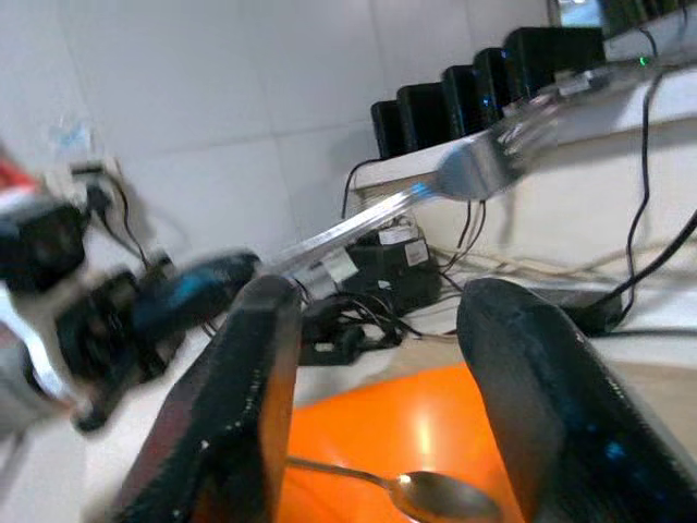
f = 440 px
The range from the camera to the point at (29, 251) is 22 cm.
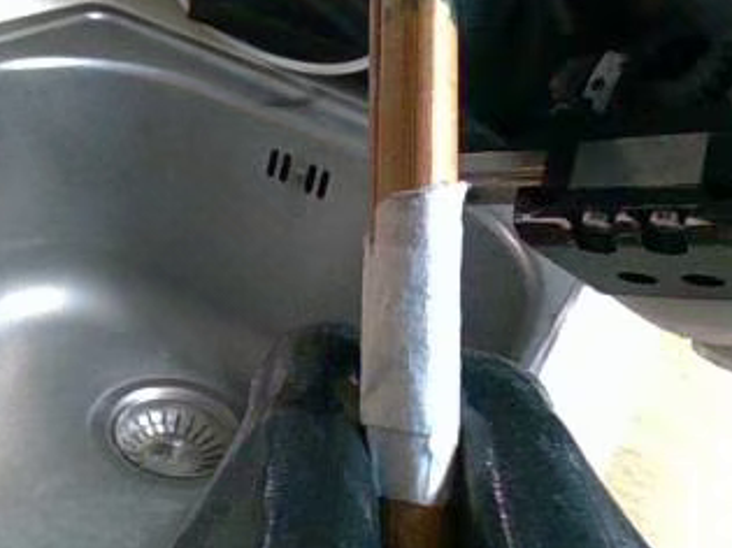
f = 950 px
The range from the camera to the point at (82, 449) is 55 cm.
